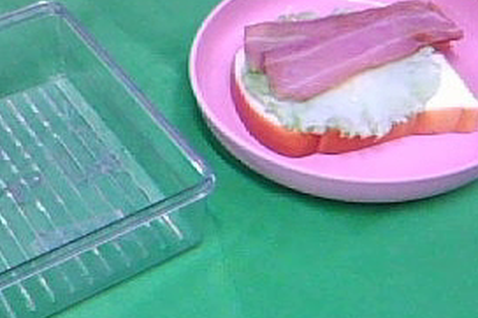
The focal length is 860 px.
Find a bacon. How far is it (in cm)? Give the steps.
Position in the image: (306, 57)
Endpoints: (250, 66), (460, 32)
Size in the image = sqrt((460 - 250)^2 + (66 - 32)^2) = 213 px
Real size: about 13.3 cm
Distance = focal length * real size / size in the image = 860 * 13.3 / 213 = 53.7 cm
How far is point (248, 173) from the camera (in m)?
0.508
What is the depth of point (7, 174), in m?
0.509
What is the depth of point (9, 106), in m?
0.550
